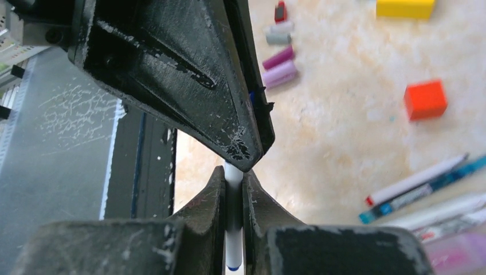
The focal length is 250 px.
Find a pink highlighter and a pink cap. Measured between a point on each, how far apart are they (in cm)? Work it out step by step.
Pink highlighter: at (456, 253), depth ≈ 17.7 cm
Pink cap: at (284, 55), depth ≈ 30.0 cm
Gap across the image ≈ 21.1 cm
Depth gap = 30.0 − 17.7 = 12.3 cm
Distance = √(gap across the image² + depth gap²) = √(21.1² + 12.3²) = 24.4 cm
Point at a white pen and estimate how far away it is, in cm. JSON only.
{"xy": [434, 171], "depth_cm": 20.1}
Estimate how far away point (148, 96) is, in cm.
10.4
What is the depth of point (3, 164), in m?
0.536
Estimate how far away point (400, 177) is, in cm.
21.7
